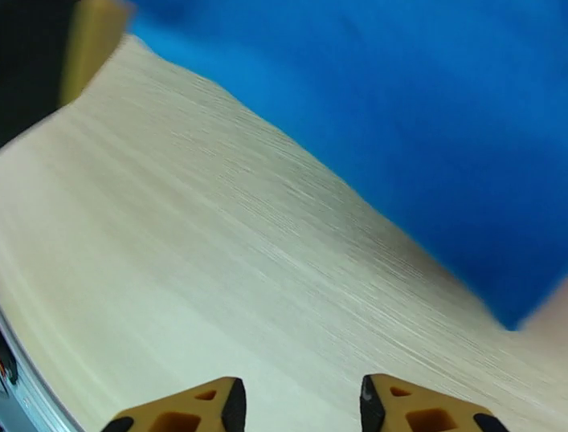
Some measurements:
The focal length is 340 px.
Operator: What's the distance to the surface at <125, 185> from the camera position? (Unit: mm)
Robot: Approximately 190 millimeters
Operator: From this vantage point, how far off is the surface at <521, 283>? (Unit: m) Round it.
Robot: Approximately 0.11 meters
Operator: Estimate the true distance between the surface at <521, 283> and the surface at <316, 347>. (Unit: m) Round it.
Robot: Approximately 0.10 meters
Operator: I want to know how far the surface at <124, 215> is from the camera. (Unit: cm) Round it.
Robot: Approximately 19 centimeters
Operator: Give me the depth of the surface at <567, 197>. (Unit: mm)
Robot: Approximately 105 millimeters
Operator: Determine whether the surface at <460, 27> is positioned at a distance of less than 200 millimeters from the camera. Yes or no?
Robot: Yes
